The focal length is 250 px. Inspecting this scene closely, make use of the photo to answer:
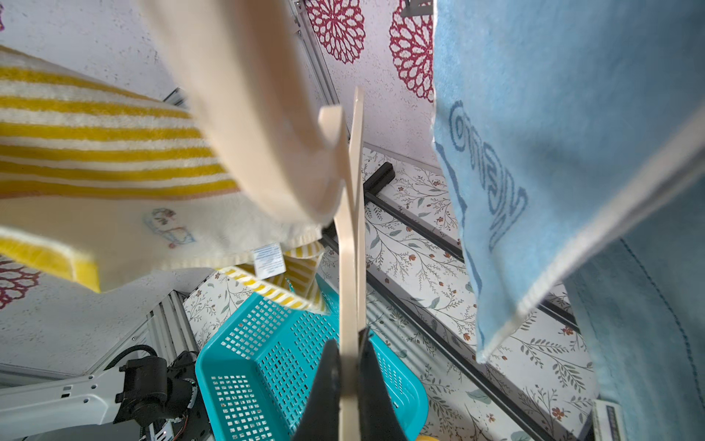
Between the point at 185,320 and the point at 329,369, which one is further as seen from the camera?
the point at 185,320

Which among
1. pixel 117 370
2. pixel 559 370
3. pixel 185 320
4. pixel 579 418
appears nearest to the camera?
pixel 579 418

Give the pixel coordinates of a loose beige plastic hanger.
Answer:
(347, 248)

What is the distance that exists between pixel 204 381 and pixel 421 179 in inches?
24.85

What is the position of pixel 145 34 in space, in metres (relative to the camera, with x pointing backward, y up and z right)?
(-0.499, 0.344, -0.416)

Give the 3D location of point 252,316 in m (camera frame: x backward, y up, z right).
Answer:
(-0.506, -0.193, -0.200)

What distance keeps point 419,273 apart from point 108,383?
0.574 m

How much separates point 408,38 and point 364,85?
0.667ft

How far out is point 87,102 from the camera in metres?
0.155

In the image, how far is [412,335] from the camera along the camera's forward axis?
1.519 feet

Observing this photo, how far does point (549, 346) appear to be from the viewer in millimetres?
390

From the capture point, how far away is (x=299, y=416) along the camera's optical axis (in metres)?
0.441

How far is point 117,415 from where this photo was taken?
0.388 meters

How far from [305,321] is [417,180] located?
44.0 centimetres

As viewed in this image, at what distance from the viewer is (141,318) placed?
711mm

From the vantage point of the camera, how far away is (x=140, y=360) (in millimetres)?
452

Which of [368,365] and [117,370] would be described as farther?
[117,370]

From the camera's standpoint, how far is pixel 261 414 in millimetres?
449
